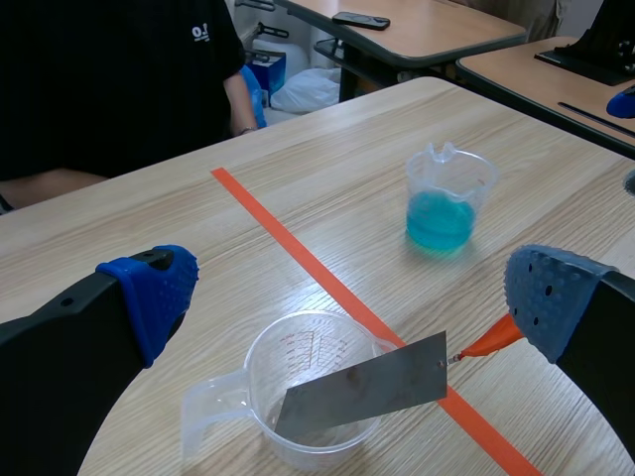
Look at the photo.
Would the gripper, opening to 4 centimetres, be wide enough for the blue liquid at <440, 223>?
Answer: nope
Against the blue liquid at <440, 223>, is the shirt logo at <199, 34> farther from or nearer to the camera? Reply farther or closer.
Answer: farther
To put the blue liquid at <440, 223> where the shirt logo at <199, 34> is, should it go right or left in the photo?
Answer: left
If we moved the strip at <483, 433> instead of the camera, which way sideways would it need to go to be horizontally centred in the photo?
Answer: left
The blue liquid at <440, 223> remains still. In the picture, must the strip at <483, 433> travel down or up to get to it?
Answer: up
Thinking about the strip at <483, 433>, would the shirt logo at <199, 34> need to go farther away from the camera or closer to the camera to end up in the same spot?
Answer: closer
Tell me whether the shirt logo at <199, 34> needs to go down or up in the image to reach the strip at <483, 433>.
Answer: down
